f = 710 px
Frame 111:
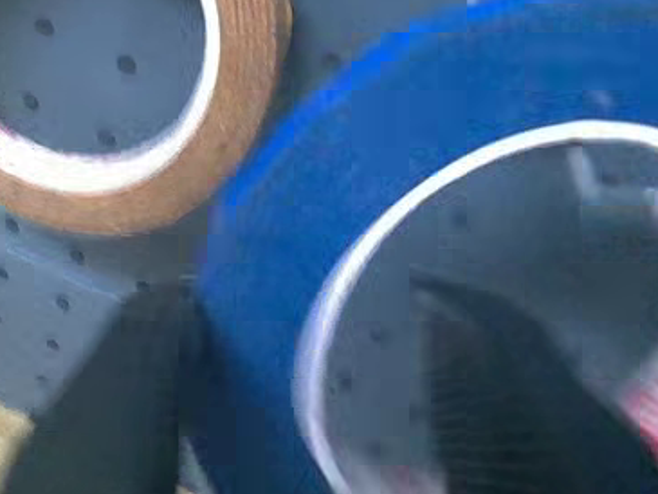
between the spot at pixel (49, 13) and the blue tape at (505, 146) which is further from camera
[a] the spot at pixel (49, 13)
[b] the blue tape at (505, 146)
a
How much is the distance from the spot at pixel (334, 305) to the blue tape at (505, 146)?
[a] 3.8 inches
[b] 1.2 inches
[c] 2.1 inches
b
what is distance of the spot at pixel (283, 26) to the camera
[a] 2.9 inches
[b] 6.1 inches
b
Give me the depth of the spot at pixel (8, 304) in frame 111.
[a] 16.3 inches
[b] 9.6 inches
b
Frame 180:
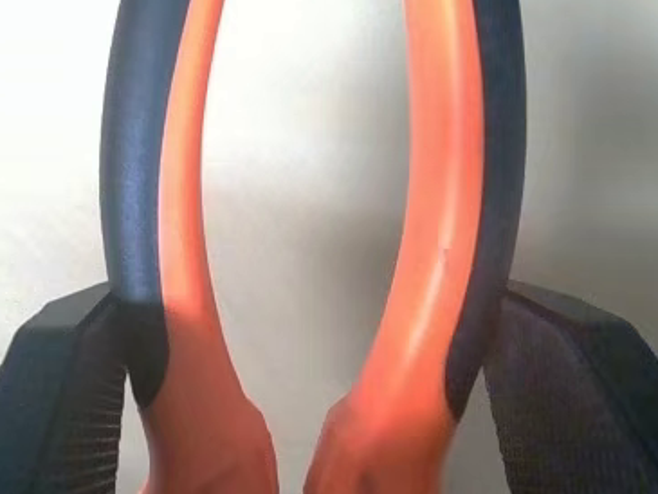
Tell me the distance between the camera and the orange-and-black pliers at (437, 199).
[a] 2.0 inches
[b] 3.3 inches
b
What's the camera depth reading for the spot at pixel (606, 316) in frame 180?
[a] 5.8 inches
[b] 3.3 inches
b
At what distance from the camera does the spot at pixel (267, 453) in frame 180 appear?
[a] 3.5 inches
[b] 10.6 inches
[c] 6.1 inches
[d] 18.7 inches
a
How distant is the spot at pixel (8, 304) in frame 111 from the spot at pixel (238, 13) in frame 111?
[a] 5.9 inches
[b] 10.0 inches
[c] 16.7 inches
a
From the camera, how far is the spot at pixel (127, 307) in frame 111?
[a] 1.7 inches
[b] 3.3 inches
b
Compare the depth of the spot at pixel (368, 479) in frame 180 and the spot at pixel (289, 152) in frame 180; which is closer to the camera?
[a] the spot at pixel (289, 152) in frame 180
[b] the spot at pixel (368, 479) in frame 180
b
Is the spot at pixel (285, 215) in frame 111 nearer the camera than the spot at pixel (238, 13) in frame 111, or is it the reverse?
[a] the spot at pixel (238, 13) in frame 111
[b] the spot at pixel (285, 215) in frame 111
b
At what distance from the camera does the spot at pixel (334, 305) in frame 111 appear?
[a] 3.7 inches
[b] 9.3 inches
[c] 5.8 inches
a
